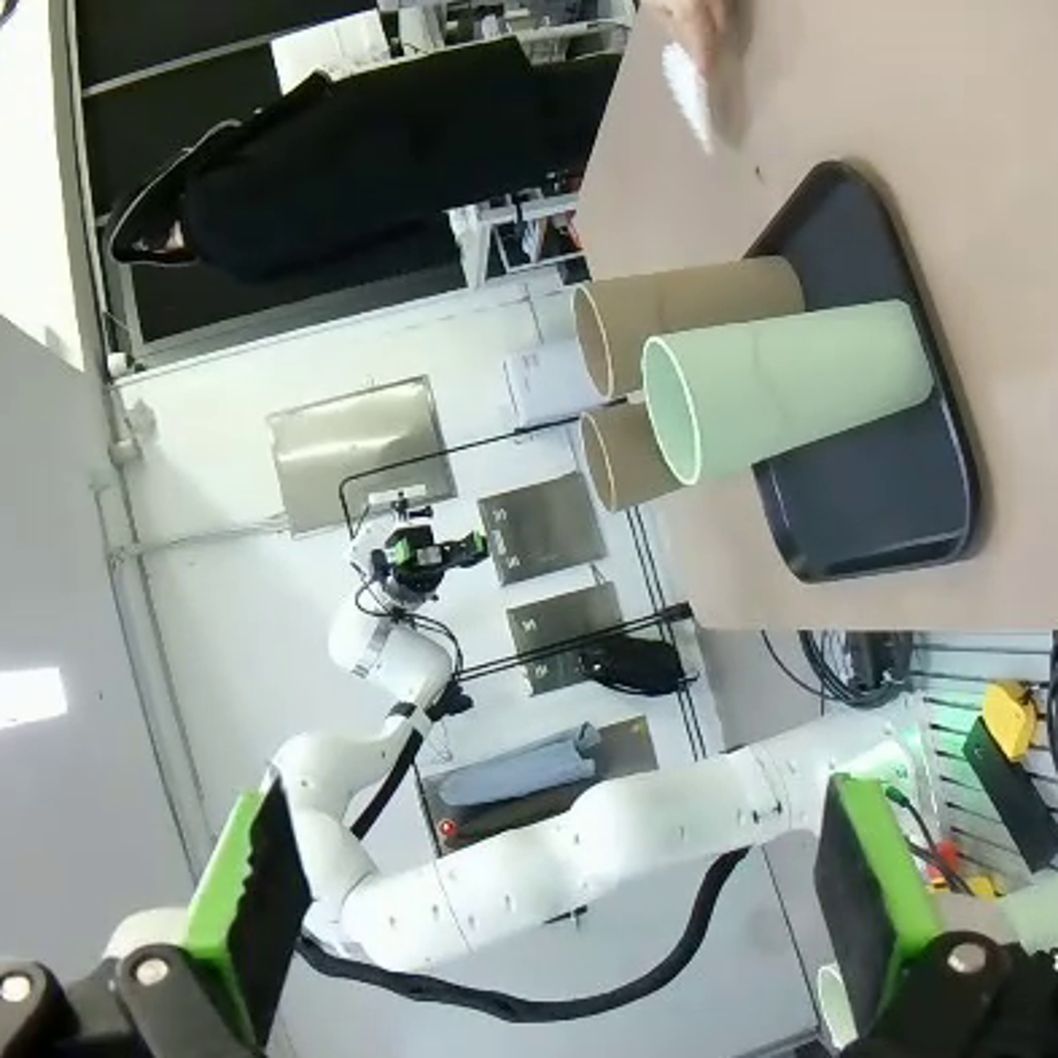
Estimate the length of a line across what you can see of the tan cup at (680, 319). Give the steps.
Actual span ≈ 16.6 cm
Opposite edges: (583, 347), (798, 286)
Span in pixels = √((798 - 583)² + (347 - 286)²) = 223 px
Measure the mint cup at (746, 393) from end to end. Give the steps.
Actual span ≈ 17.0 cm
Opposite edges: (649, 415), (925, 354)
Span in pixels = √((925 - 649)² + (415 - 354)²) = 283 px
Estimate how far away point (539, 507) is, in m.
4.313
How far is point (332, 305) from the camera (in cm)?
456.7
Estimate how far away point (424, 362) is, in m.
4.498
